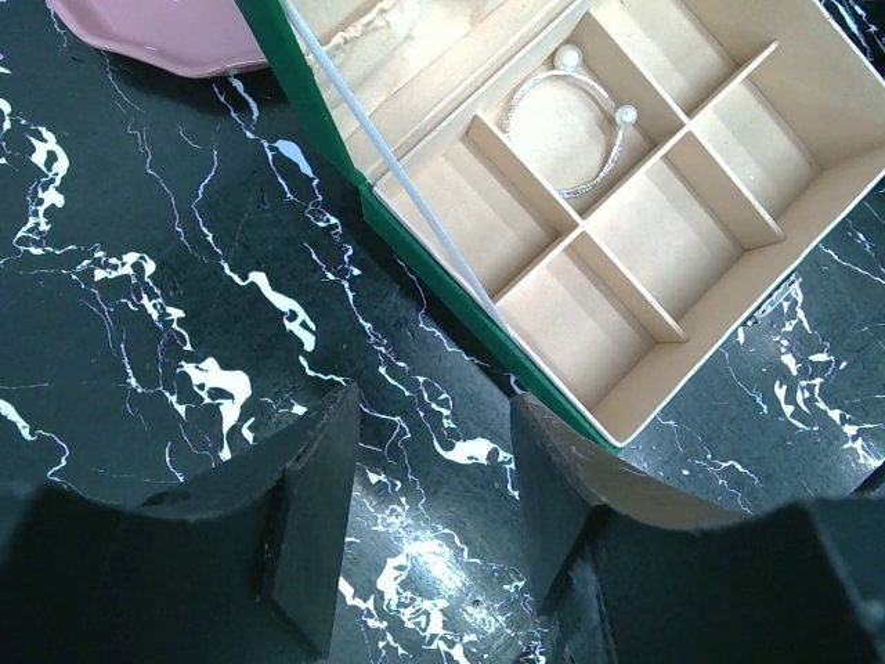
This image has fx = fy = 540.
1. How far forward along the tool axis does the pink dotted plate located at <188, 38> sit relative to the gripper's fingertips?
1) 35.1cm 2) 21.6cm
2
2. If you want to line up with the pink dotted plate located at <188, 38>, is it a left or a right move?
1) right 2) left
2
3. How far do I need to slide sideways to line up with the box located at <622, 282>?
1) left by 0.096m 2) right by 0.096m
2
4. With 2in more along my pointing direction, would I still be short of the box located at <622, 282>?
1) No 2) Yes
2
